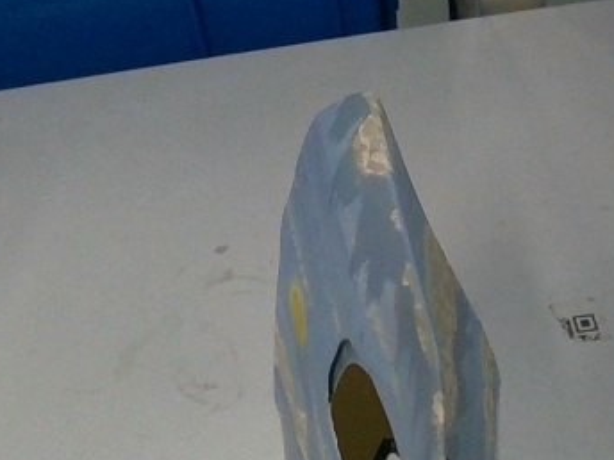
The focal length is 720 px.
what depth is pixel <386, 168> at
10 centimetres
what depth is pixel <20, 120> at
46 centimetres
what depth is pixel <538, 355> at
25 centimetres
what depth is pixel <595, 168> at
32 centimetres
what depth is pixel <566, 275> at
28 centimetres
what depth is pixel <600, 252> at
28 centimetres
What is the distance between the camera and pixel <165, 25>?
53 centimetres
